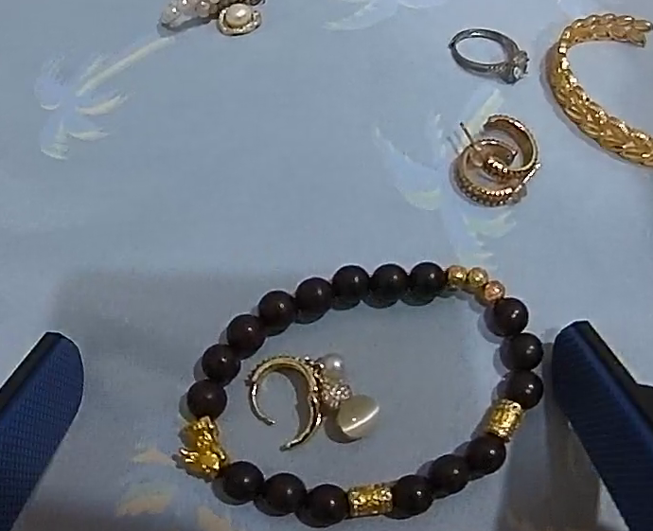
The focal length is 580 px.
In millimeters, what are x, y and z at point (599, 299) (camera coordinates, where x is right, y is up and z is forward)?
(63, -10, 125)

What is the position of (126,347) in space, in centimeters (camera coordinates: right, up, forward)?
(-4.3, -1.9, 12.0)

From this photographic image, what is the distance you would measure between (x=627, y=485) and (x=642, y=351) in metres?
0.045

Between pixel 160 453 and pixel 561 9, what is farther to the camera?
pixel 561 9

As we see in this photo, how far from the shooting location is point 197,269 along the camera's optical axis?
0.422 ft

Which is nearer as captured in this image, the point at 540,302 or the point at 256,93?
the point at 540,302

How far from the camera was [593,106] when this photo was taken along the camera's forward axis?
5.61 inches

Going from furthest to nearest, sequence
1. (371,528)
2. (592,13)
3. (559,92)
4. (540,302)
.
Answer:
(592,13) > (559,92) > (540,302) > (371,528)

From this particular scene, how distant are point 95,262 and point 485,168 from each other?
9.7 cm

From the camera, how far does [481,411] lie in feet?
0.375

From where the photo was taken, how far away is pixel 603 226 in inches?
5.26

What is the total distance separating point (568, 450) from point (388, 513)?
0.039 m

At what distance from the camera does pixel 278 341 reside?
0.398 ft

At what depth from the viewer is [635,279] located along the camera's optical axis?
12.7 centimetres

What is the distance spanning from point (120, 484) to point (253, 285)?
5.2 cm

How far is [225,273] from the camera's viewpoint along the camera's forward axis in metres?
0.129

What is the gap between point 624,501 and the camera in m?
0.083

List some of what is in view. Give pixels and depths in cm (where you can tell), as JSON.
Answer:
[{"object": "gold crescent charm", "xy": [290, 391], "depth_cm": 11.6}, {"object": "gold cuff", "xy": [635, 93], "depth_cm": 15.5}, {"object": "silver ring", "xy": [488, 55]}, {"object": "black bead bracelet", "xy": [521, 353]}]
